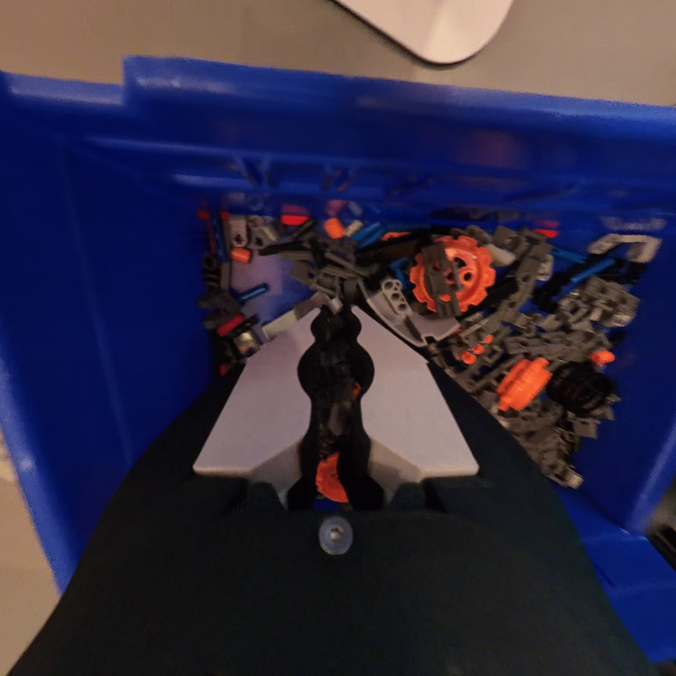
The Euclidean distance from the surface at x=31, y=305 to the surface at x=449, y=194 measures 122 millimeters.
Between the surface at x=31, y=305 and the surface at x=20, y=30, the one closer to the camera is the surface at x=31, y=305.
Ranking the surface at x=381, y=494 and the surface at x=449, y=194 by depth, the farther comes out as the surface at x=381, y=494.
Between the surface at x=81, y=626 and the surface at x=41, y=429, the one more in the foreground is the surface at x=81, y=626.
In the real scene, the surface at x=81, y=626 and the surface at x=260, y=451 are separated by 35 millimeters, point to point.
